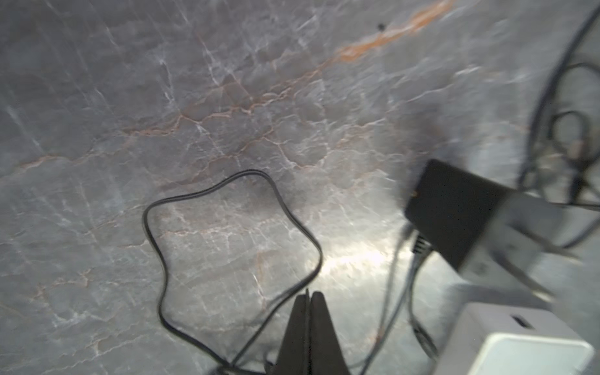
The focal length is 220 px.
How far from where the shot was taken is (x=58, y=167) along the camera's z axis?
0.387 feet

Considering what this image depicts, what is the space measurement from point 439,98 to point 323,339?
110mm

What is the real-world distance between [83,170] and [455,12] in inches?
7.68

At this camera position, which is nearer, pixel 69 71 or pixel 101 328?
pixel 69 71

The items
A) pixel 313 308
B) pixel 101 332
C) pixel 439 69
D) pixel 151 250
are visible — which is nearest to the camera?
pixel 313 308

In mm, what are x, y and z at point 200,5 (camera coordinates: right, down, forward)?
(-43, -74, 94)

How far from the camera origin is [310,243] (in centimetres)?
13.2

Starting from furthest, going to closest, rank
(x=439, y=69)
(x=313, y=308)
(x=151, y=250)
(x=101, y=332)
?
(x=101, y=332)
(x=151, y=250)
(x=439, y=69)
(x=313, y=308)

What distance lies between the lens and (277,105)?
0.352 ft

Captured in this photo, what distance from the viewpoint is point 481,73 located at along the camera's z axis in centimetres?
10.2

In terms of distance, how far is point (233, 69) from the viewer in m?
0.102

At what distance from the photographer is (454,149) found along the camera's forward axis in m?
0.113

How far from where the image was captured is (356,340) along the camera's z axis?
0.156 metres

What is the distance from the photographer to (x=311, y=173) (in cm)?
11.8

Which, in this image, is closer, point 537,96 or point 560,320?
point 537,96

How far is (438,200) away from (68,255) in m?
0.207

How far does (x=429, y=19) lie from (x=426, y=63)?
0.017m

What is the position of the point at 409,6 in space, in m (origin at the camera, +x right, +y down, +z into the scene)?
(0.048, -0.074, 0.094)

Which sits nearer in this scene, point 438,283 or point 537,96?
point 537,96

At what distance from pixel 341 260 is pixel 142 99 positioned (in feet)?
0.437

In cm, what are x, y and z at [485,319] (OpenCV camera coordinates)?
(11.4, 7.6, 13.4)

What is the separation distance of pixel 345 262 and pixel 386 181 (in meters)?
0.053

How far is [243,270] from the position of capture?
0.138 metres
